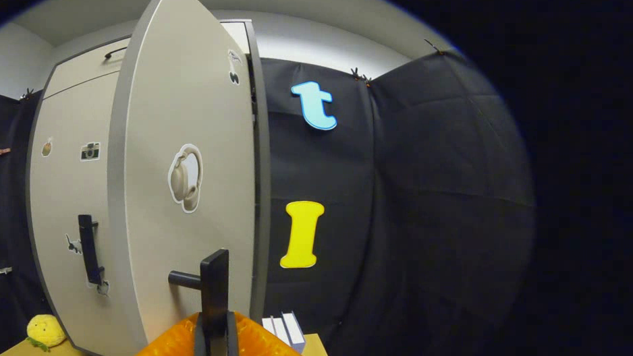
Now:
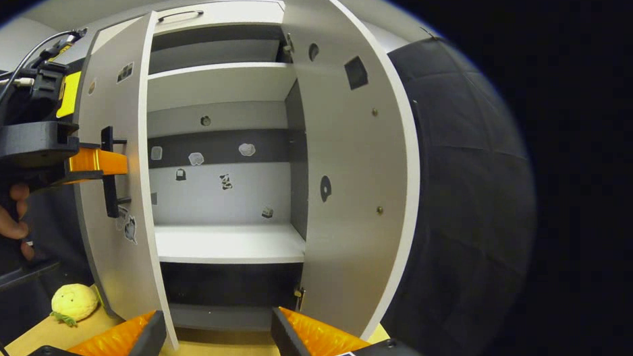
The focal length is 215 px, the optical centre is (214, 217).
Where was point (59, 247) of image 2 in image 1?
[32, 276]
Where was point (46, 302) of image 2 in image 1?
[24, 325]
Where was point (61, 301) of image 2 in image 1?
[35, 329]
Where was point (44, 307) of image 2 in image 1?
[23, 328]
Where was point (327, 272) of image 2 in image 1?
hidden
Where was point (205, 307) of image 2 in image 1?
hidden
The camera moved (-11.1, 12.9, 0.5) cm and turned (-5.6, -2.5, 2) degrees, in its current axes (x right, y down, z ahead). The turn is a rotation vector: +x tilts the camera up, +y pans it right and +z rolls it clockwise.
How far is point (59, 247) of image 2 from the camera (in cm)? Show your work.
Match in image 1: (32, 276)
Lens distortion: too large to triangulate
Depth by eye: about 79.8 cm
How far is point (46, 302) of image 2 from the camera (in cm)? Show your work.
Match in image 1: (24, 325)
Lens distortion: too large to triangulate
Depth by eye: about 70.8 cm
